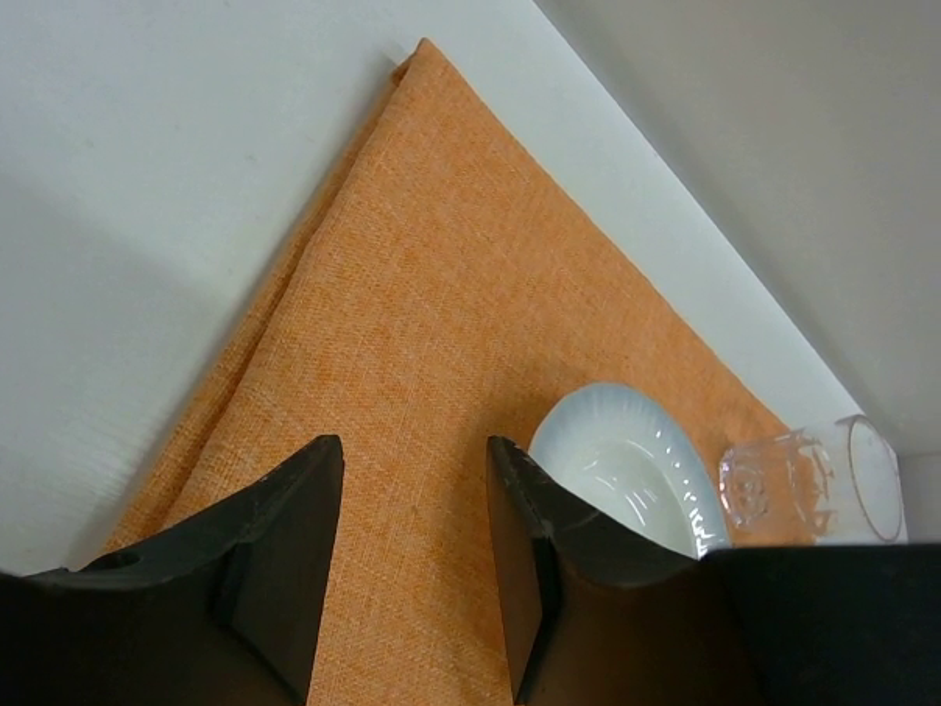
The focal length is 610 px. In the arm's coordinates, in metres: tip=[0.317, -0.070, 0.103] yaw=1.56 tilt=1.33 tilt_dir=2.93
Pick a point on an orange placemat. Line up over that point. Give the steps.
Orange placemat: pixel (458, 279)
Going straight down, the gripper lands at: (263, 502)
Offset right in the image ~ 0.085 m
Offset up in the image ~ 0.118 m
Image right, in the arm's axes = (cos(yaw), sin(yaw)) = (cos(1.56), sin(1.56)) = (0.011, 1.000)
Image up, in the arm's axes = (-sin(yaw), cos(yaw)) = (-1.000, 0.011)
Move = offset right * image right + offset up * image up = 0.085 * (0.011, 1.000) + 0.118 * (-1.000, 0.011) = (-0.117, 0.086) m
Target = tip + move = (0.317, -0.070) + (-0.117, 0.086) = (0.200, 0.016) m
Distance to move = sqrt((-0.117)**2 + 0.086**2) = 0.145 m
Lined up before the move (within 0.02 m)? 0.145 >= 0.02, so no
